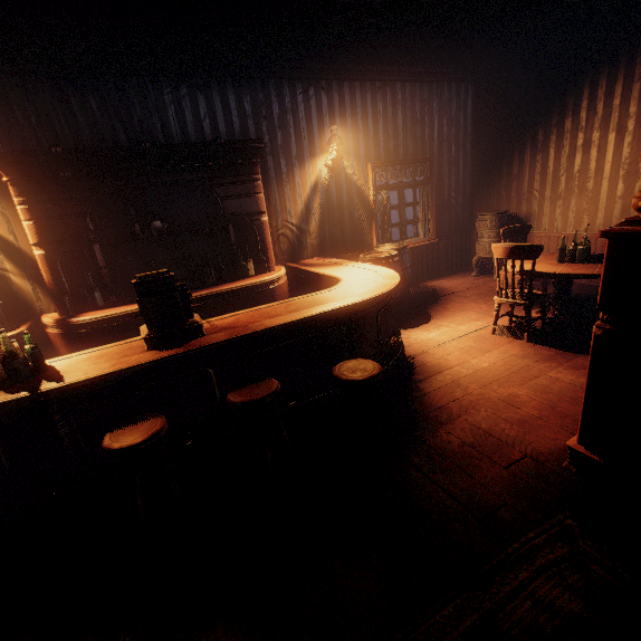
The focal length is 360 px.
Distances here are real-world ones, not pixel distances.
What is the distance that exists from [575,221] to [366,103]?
13.7 feet

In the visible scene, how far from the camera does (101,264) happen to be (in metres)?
4.64

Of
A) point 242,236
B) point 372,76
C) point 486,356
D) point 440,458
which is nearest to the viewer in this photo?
point 440,458

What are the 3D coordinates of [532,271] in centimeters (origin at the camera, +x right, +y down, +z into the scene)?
(247, -56, 420)

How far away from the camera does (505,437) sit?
2914mm

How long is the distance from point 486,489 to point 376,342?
1.89 meters

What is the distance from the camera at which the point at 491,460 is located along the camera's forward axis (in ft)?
8.82

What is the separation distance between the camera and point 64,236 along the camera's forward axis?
172 inches

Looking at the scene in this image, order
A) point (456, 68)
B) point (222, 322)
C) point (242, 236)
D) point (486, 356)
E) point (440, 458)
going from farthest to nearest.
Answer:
point (456, 68), point (242, 236), point (486, 356), point (222, 322), point (440, 458)

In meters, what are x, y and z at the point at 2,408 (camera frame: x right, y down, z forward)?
(-2.27, 0.63, 2.52)

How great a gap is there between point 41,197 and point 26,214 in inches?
10.7

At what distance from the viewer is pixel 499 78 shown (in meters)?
6.80

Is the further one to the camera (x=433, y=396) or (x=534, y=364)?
(x=534, y=364)

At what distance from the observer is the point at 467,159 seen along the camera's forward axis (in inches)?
302

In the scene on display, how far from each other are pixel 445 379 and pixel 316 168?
13.7 feet

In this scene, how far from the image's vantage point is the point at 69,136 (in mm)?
4492

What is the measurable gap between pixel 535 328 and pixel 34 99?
689 cm

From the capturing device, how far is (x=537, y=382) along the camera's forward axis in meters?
3.61

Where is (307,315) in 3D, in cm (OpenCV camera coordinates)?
(-12, -4, 334)

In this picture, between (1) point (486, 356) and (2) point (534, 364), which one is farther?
(1) point (486, 356)

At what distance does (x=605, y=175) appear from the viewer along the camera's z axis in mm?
5744

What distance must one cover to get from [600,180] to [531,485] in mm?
5668
